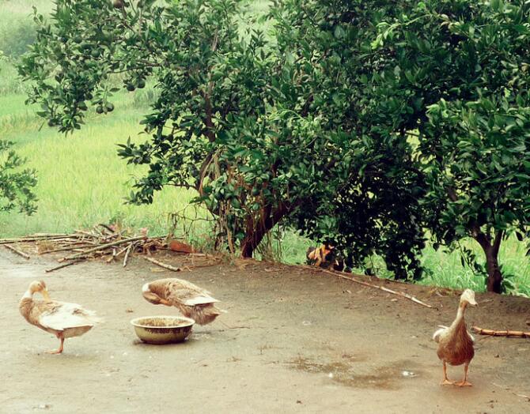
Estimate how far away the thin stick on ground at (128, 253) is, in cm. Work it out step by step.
Edge pixels: (132, 242), (122, 267)
Actual size ≈ 33.7 cm
Size in the image = sqrt((132 - 122)^2 + (267 - 242)^2) = 27 px
Focal length ≈ 850 px
Distance from the camera = focal length * actual size / size in the image = 850 * 33.7 / 27 = 1060.9 cm
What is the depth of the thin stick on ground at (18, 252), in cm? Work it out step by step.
Edge pixels: (3, 244), (29, 258)
Actual size ≈ 40.8 cm
Size in the image = sqrt((29 - 3)^2 + (258 - 244)^2) = 30 px
Distance from the camera = focal length * actual size / size in the image = 850 * 40.8 / 30 = 1156.0 cm
